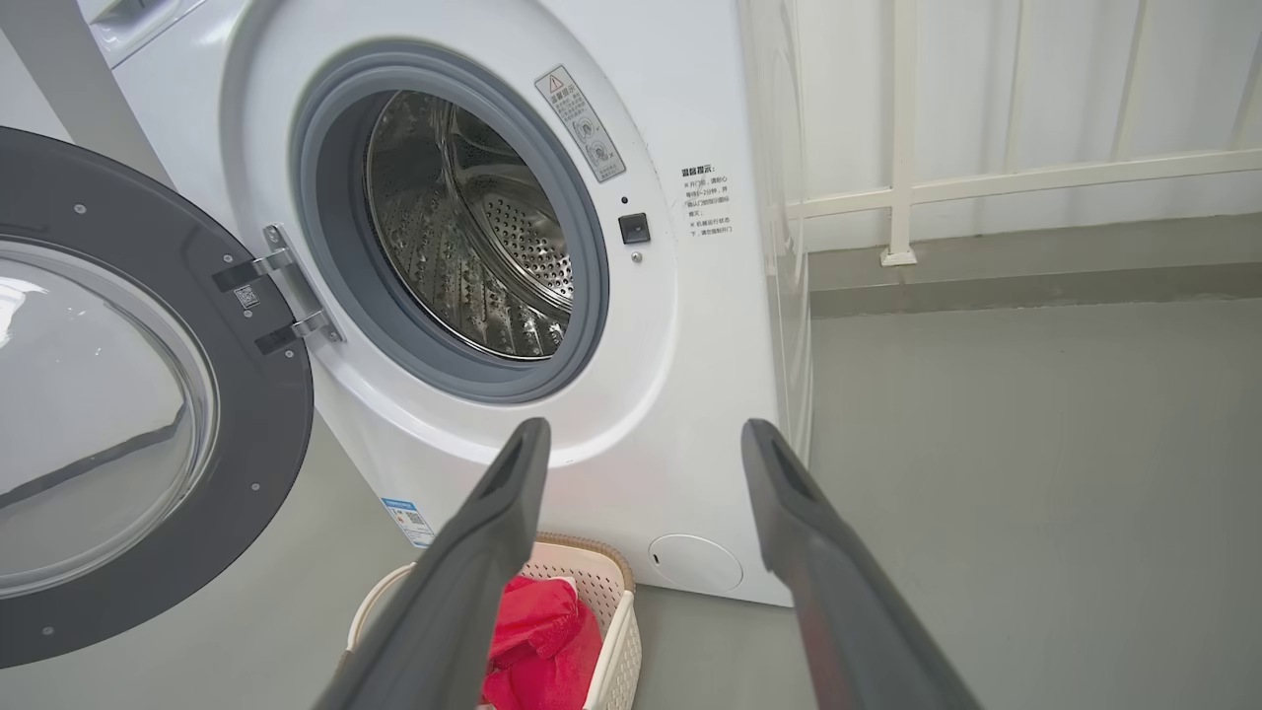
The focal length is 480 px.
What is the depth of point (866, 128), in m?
0.933
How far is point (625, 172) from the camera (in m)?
0.344
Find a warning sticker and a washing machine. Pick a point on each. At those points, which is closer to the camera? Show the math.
Warning sticker: at (554, 85), depth ≈ 32.7 cm
Washing machine: at (470, 243), depth ≈ 74.7 cm
Comparison: 32.7 < 74.7
Answer: warning sticker
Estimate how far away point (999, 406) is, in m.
0.722
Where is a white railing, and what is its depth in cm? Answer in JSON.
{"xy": [1124, 169], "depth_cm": 81.7}
